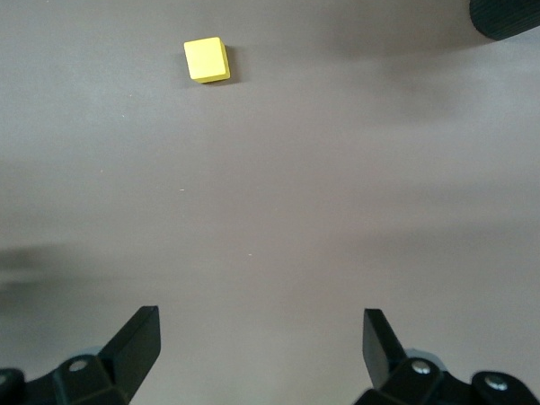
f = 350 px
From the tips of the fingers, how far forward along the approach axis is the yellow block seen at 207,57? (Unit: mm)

Around 333 millimetres.

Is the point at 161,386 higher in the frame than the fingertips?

No.

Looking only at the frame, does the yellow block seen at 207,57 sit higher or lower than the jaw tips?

Higher.

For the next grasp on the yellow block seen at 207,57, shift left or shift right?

Left.

